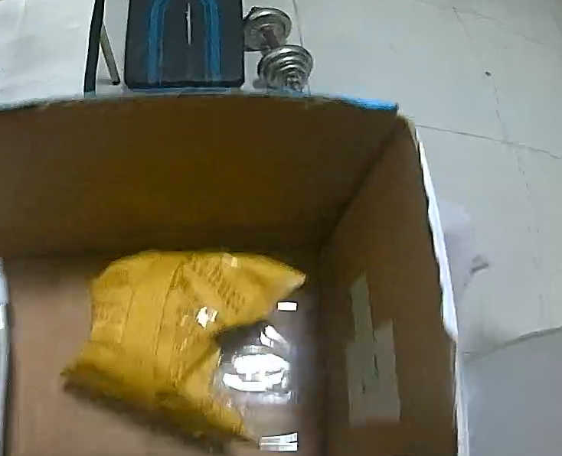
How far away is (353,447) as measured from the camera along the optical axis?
15.9cm

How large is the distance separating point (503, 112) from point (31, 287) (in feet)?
4.766

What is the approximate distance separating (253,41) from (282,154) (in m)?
1.167

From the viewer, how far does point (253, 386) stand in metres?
0.197

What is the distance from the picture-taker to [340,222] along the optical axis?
0.620 ft

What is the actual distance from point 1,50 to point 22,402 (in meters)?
0.702

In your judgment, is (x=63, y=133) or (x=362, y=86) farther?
(x=362, y=86)

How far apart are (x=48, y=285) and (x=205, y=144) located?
0.379 ft

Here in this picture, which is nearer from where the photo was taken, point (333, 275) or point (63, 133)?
point (63, 133)

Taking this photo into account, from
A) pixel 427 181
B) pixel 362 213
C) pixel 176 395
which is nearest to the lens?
pixel 427 181

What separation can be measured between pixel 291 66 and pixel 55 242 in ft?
3.371

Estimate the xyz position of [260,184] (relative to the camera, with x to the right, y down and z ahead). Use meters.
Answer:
(-0.007, -0.015, 0.164)

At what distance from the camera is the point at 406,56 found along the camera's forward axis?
135.1cm

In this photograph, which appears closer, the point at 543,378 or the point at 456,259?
the point at 456,259

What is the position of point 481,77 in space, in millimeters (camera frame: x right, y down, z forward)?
(660, -502, 1381)

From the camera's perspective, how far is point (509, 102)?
4.464ft

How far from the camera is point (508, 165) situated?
48.91 inches

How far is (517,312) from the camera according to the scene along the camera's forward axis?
1065 millimetres

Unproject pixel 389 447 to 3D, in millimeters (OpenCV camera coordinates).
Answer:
(36, 65, 131)

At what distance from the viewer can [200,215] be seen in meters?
0.184

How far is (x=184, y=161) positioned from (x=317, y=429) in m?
0.127

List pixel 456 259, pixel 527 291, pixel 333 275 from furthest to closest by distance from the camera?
pixel 527 291 > pixel 456 259 > pixel 333 275

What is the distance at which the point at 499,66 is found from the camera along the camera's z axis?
4.689 ft
